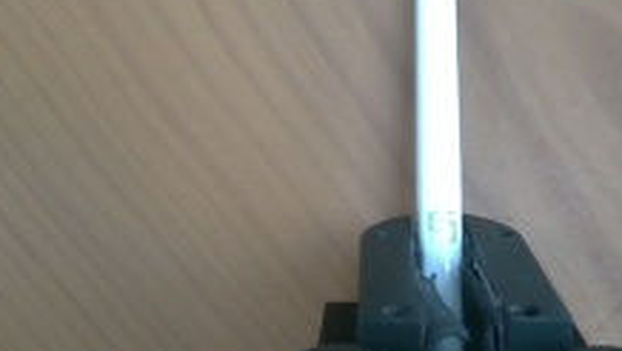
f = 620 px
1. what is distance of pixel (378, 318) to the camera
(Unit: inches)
2.8 inches
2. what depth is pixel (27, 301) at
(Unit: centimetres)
11.6 centimetres
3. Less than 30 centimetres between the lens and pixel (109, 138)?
yes
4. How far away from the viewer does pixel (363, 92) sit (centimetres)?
11.6 centimetres
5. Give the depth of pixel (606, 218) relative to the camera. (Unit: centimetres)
10.8 centimetres
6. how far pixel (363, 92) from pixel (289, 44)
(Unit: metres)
0.016 metres
